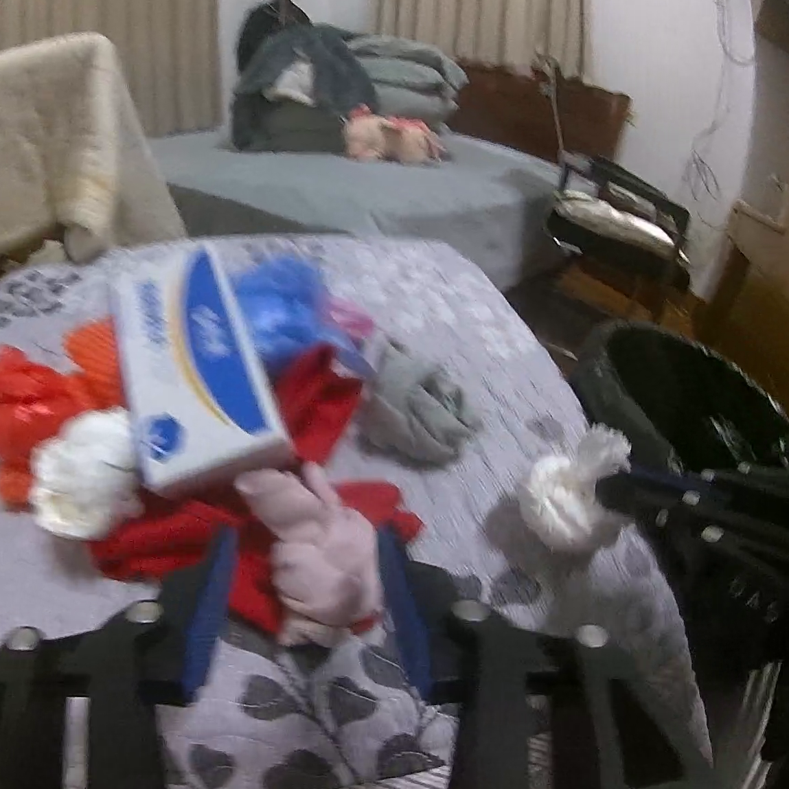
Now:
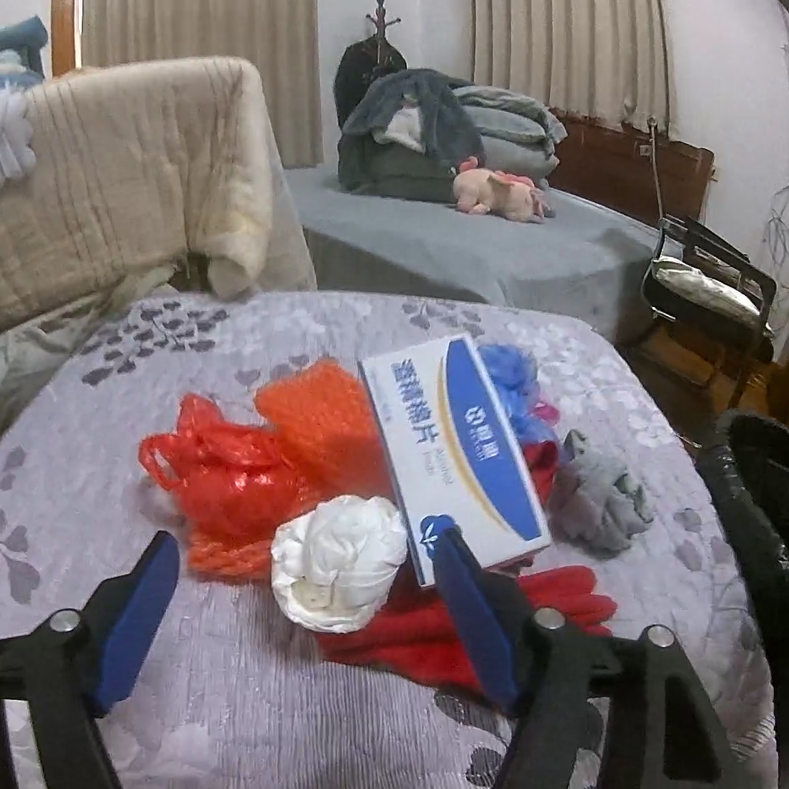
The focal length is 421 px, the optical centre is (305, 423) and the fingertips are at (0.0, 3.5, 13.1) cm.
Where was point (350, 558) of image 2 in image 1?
[80, 464]
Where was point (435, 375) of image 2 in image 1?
[171, 287]
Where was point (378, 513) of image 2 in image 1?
[106, 420]
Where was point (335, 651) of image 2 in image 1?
[104, 565]
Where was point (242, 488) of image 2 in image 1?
[25, 419]
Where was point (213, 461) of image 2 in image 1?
[6, 399]
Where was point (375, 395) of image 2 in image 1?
[118, 315]
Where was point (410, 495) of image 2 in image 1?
[139, 401]
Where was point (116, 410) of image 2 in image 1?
out of view
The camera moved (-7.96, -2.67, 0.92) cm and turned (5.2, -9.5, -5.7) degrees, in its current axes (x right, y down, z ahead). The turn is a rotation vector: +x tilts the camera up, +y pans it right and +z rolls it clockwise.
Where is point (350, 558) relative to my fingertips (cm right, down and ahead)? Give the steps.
In image 1: (80, 464)
Lens distortion: too large to triangulate
Depth ≈ 14.4 cm
Right of the camera ≈ 1.6 cm
Down from the camera ≈ 4.8 cm
From the fingertips = (right, down, depth) - fingertips = (1.6, 4.8, 14.4) - (0.0, 3.5, 13.1) = (1.6, 1.3, 1.3) cm
Would the fingertips close on that exact spot? maybe
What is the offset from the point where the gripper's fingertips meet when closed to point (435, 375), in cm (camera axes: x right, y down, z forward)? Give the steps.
In image 1: (171, 287)
Lens distortion: too large to triangulate
Depth ≈ 17.7 cm
Right of the camera ≈ 5.7 cm
Down from the camera ≈ -2.1 cm
From the fingertips = (right, down, depth) - fingertips = (5.7, -2.1, 17.7) - (0.0, 3.5, 13.1) = (5.7, -5.6, 4.6) cm
Would the fingertips close on that exact spot? no
